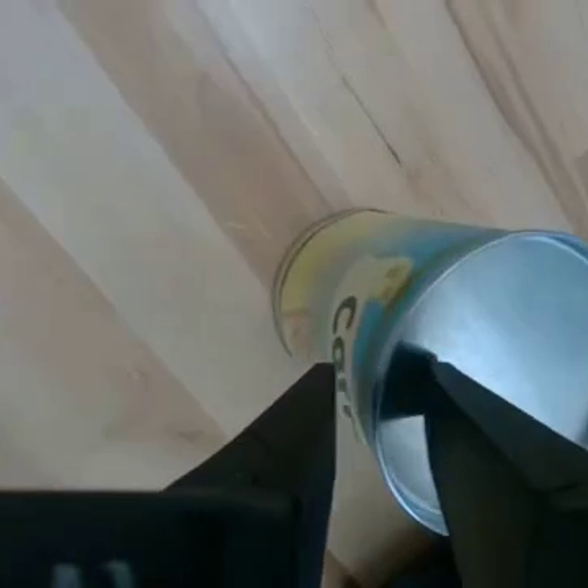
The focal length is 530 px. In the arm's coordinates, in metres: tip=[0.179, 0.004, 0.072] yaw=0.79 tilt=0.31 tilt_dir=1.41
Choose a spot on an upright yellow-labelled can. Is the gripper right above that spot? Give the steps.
Upright yellow-labelled can: at (342, 294)
Spot straight below the gripper: (386, 389)
Gap right in the picture ≈ -0.004 m
Gap up in the picture ≈ 0.016 m
Picture right, in the arm's axes = (cos(yaw), sin(yaw)) = (cos(0.79), sin(0.79)) = (0.704, 0.710)
Picture up, in the arm's axes = (-sin(yaw), cos(yaw)) = (-0.710, 0.704)
Move = gap right · picture right + gap up · picture up = -0.004 · (0.704, 0.710) + 0.016 · (-0.710, 0.704) = (-0.014, 0.008) m
Goal = tip + move = (0.179, 0.004) + (-0.014, 0.008) = (0.165, 0.012) m
Distance to move = √((-0.014)² + 0.008²) = 0.016 m
Lined up (within 0.02 m)? 0.016 < 0.02, so yes
